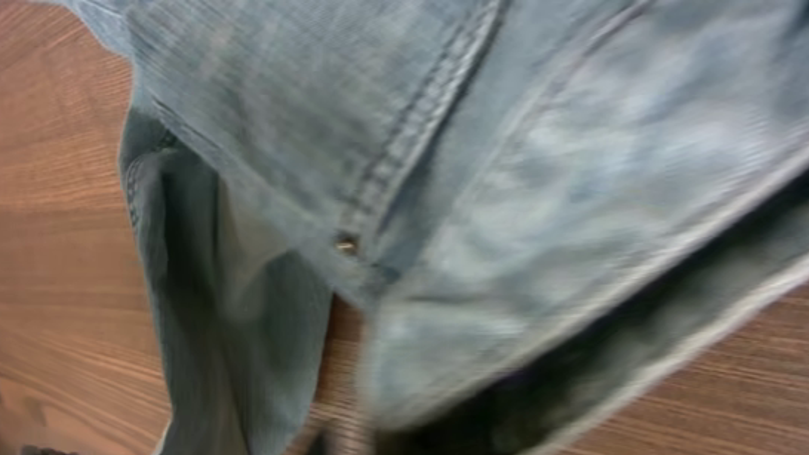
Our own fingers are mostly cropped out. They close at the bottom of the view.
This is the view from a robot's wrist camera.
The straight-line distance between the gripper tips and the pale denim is 68 mm.
